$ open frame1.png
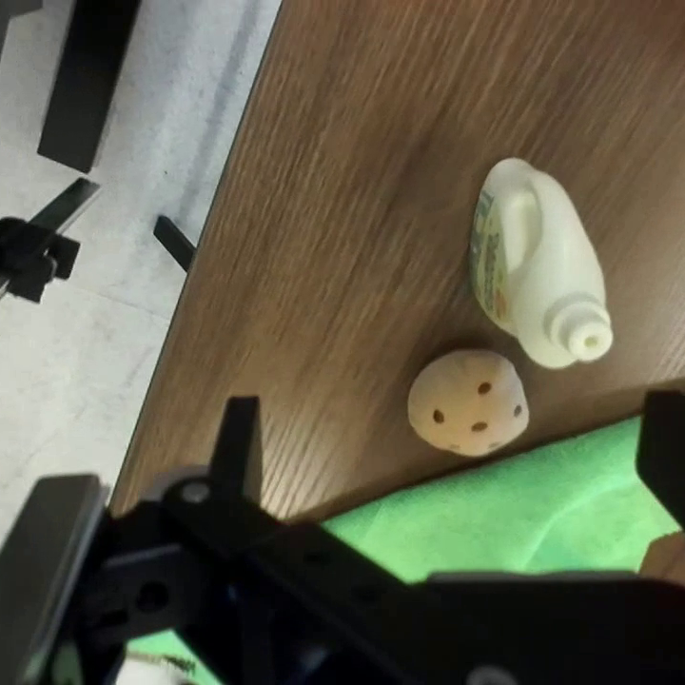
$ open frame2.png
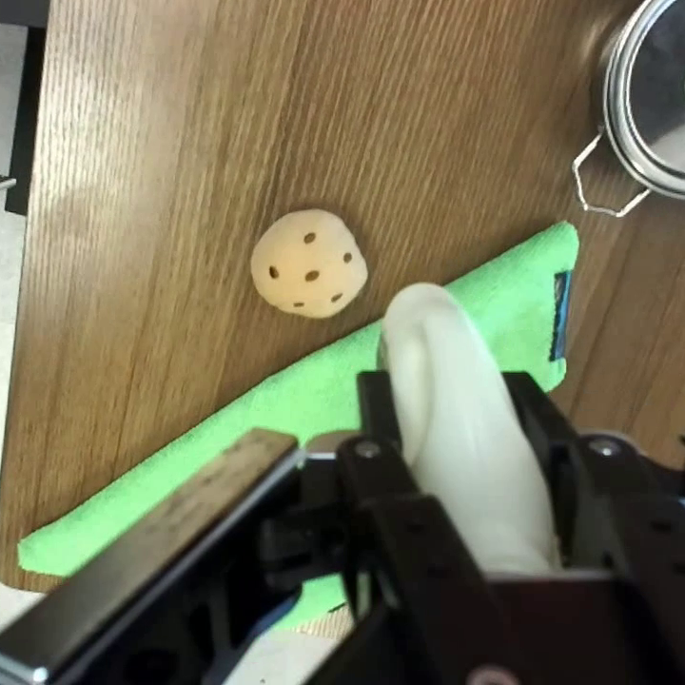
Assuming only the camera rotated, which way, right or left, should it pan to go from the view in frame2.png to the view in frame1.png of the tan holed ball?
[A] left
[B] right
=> A
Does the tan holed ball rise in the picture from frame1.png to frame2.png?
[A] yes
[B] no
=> A
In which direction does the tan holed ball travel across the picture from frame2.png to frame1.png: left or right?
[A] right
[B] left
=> A
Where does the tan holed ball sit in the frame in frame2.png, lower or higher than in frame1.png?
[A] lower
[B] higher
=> B
